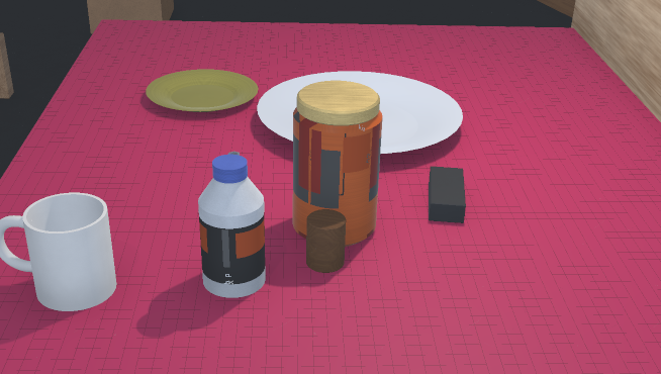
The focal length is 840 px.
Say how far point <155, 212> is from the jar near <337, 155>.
Approx. 23 centimetres

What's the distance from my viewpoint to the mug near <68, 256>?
Approx. 71 centimetres

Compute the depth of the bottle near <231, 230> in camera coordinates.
Approx. 73 centimetres

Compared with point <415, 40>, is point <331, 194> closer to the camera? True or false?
True

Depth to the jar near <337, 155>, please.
Approx. 78 centimetres

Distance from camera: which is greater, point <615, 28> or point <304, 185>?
Point <615, 28>

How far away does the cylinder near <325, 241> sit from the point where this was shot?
Approx. 78 centimetres

